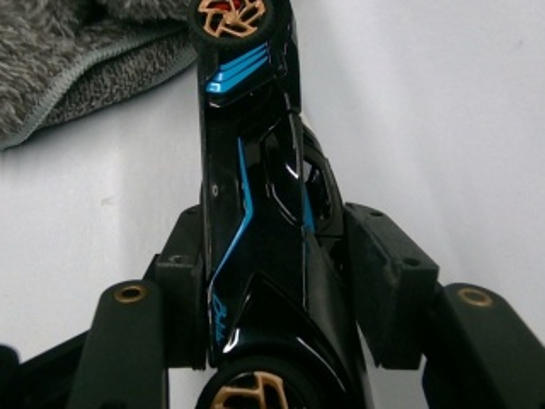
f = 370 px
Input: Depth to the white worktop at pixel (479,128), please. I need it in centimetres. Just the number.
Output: 16.3
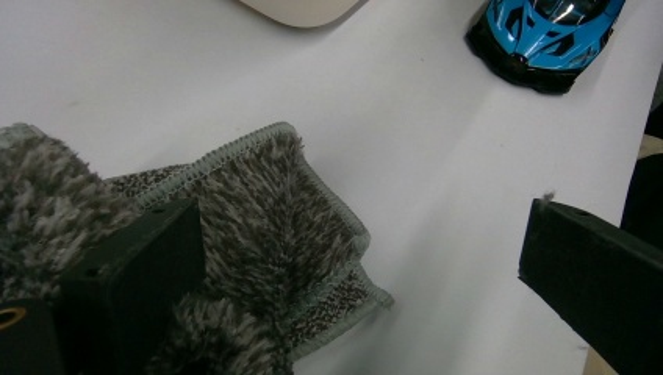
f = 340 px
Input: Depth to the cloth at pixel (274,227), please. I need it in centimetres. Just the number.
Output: 13.2
